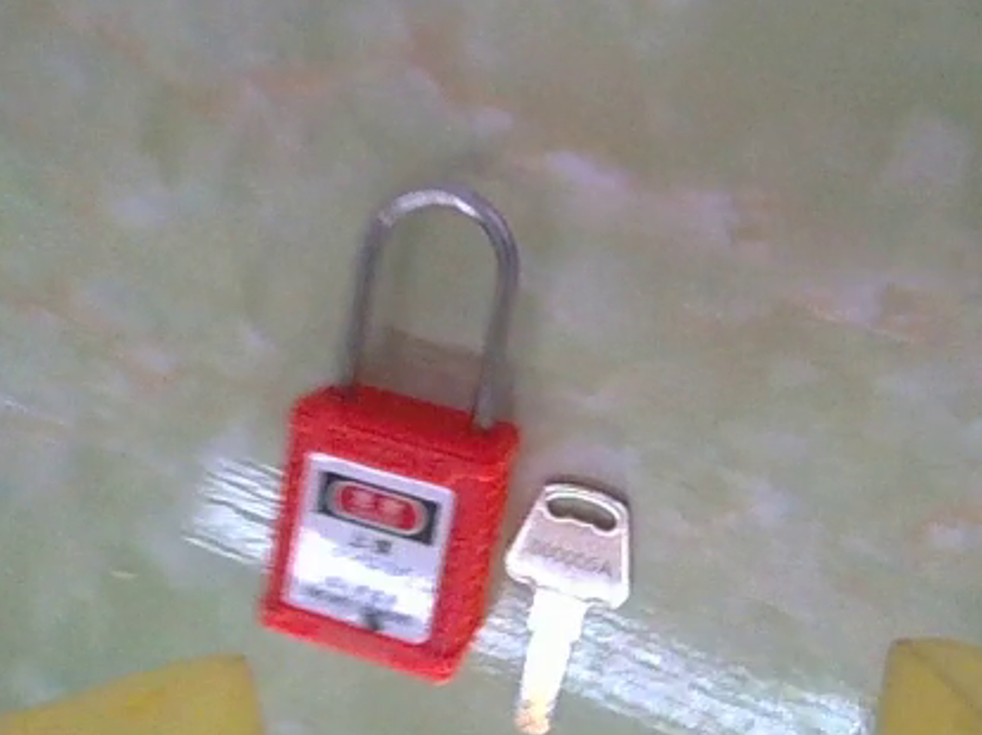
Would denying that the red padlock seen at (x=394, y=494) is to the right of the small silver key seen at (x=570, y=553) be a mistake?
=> no
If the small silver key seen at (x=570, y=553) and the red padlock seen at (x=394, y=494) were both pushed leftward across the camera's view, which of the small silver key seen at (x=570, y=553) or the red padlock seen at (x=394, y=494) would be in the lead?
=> the red padlock
